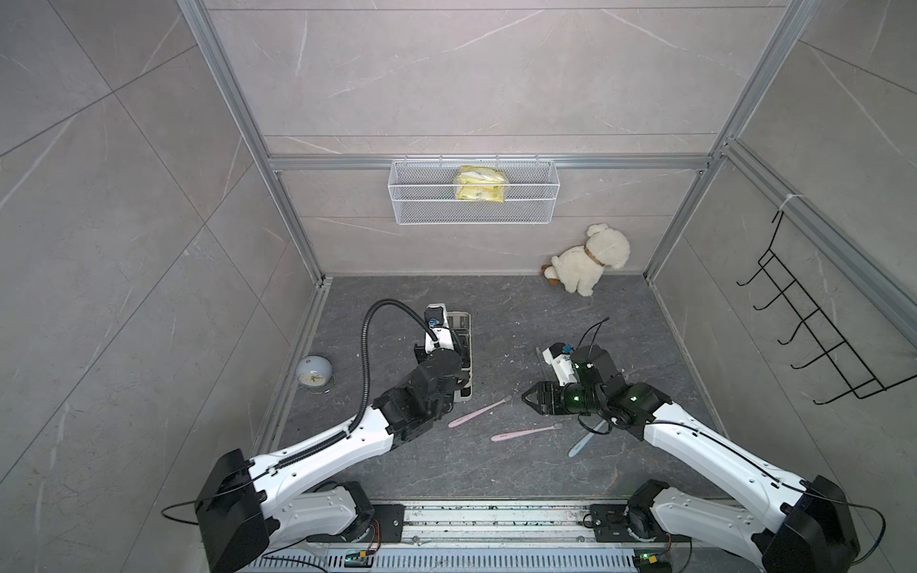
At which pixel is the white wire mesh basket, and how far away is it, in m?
(453, 193), 0.896 m
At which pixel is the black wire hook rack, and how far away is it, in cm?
(833, 345), 64.1 cm
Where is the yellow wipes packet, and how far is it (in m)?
(475, 183), 0.890 m
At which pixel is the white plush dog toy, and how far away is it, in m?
(576, 268), 1.119 m
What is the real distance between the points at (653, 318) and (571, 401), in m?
0.612
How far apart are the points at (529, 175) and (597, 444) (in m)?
0.719
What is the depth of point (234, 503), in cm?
44.8
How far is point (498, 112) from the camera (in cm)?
85.4
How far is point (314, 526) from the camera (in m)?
0.563
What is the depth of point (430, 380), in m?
0.520
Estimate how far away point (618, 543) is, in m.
0.728
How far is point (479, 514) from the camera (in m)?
0.768
